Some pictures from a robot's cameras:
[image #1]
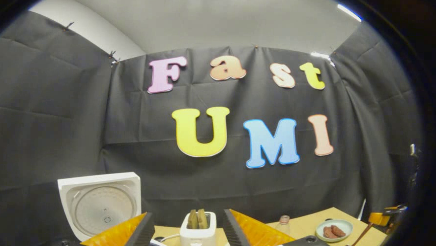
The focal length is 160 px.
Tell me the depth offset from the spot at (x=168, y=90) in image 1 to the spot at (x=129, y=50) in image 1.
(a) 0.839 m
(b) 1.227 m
(b) 1.227 m
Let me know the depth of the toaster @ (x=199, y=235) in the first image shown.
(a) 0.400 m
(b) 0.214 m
(a) 0.400 m
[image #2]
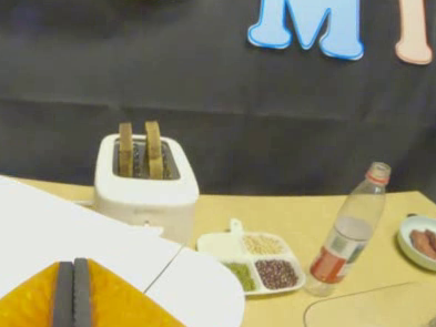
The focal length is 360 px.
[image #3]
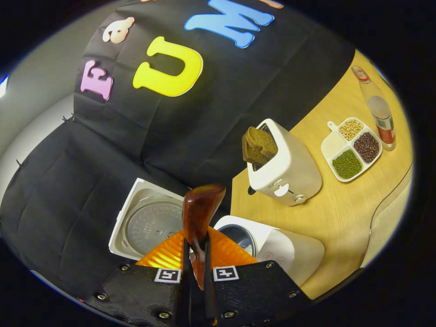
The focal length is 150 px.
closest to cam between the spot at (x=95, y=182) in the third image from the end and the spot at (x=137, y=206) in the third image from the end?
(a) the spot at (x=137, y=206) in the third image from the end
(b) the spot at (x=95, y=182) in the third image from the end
(b) the spot at (x=95, y=182) in the third image from the end
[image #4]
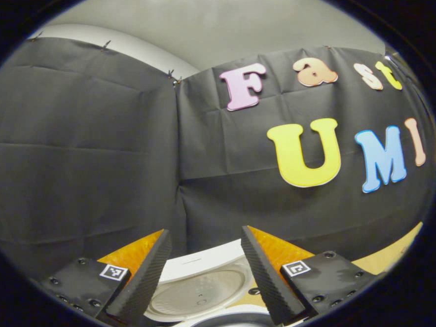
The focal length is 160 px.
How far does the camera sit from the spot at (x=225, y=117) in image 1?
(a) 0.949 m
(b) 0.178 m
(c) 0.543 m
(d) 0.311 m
(a) 0.949 m
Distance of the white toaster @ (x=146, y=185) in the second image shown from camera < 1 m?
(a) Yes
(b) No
(a) Yes
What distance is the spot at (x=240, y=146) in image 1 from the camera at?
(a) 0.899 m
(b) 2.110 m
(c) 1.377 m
(a) 0.899 m
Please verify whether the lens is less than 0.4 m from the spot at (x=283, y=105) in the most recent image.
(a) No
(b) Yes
(a) No
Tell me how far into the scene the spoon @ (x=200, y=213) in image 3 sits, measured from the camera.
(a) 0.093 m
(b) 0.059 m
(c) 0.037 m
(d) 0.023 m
(a) 0.093 m
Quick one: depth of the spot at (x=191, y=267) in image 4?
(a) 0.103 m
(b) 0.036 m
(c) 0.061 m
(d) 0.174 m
(d) 0.174 m
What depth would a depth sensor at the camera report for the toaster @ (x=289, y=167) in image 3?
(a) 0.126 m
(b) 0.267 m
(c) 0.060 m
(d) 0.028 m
(b) 0.267 m
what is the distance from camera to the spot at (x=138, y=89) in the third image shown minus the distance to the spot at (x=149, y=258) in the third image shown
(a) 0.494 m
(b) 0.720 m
(a) 0.494 m
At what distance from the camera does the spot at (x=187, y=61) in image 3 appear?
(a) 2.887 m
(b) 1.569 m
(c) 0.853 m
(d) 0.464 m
(d) 0.464 m
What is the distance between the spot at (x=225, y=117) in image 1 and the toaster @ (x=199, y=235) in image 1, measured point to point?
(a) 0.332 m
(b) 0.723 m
(b) 0.723 m
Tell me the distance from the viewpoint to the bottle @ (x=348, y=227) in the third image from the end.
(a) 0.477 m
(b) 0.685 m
(a) 0.477 m
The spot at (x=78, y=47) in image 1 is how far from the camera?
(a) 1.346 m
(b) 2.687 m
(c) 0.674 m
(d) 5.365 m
(c) 0.674 m
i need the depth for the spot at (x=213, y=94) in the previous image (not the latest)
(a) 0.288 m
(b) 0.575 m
(b) 0.575 m
